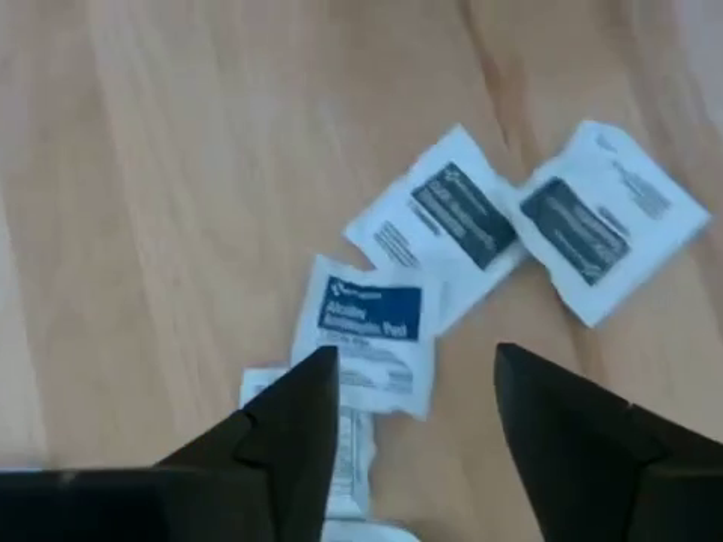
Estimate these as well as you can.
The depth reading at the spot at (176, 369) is 172 millimetres.
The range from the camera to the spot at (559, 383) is 82 millimetres.
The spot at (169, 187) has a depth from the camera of 181 millimetres.
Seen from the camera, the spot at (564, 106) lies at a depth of 170 millimetres.
